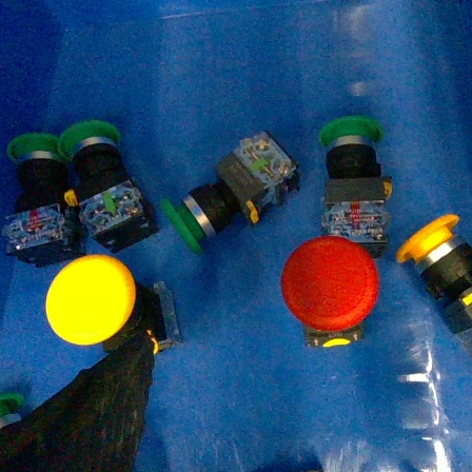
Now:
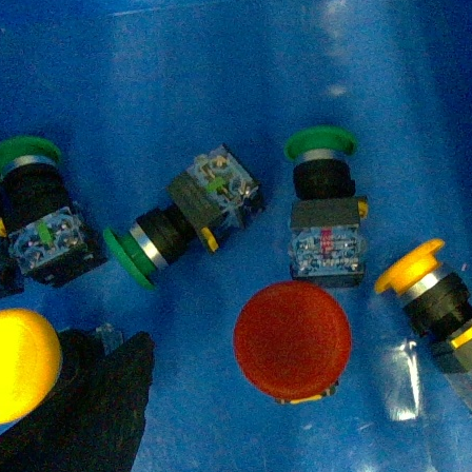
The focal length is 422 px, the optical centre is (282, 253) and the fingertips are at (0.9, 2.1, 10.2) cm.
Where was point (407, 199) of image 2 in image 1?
[426, 184]
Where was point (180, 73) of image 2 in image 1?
[224, 69]
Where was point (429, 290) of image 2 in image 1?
[444, 256]
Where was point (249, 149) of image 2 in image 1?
[285, 137]
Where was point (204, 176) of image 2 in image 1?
[249, 157]
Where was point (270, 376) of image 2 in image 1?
[310, 307]
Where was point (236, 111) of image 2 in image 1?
[274, 103]
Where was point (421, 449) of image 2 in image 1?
[434, 399]
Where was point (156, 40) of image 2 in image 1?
[203, 40]
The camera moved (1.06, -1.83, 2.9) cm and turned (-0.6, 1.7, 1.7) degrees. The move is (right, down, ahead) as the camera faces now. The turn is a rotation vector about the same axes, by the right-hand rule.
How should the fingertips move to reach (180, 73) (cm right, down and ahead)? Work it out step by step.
Same point in image 1: (224, 69)
Lens distortion: small
With the camera's turn undone = (224, 69) rotated by (0.6, -1.7, -1.7) degrees = (205, 65)
Parallax in x = 205 − 180 = 25 px
Pixels from centre = 205 − 282 = -77 px
Depth = (focal length × move right − pixels from centre × move ahead) ÷ parallax = (422 × 1.06 − (-77) × 2.9) ÷ 25 = (447.32 − (-223.3)) ÷ 25 = 670.62 ÷ 25 = 26.8 cm
Right of the camera ≈ -6.5 cm
Down from the camera ≈ -11.6 cm
Offset = (right, down, depth) − fingertips = (-6.5, -11.6, 26.8) − (0.9, 2.1, 10.2) = (-7.4, -13.7, 16.6) cm
Between the fingers? no
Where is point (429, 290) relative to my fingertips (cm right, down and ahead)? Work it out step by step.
Same point in image 1: (444, 256)
Lens distortion: small
With the camera's turn undone = (444, 256) rotated by (0.6, -1.7, -1.7) degrees = (430, 247)
Parallax in y = 247 − 290 = -43 px
Pixels from centre = 247 − 253 = -6 px
Depth = (focal length × move down − pixels from centre × move ahead) ÷ parallax = (422 × (-1.83) − (-6) × 2.9) ÷ (-43) = (-772.26 − (-17.4)) ÷ (-43) = -754.86 ÷ (-43) = 17.6 cm
Right of the camera = (x − centre x) × depth ÷ focal length = (429 − 282) × 17.6 ÷ 422 = 6.1 cm
Down from the camera = (y − centre y) × depth ÷ focal length = (290 − 253) × 17.6 ÷ 422 = 1.5 cm
Offset = (right, down, depth) − fingertips = (6.1, 1.5, 17.6) − (0.9, 2.1, 10.2) = (5.2, -0.6, 7.4) cm
Between the fingers? no
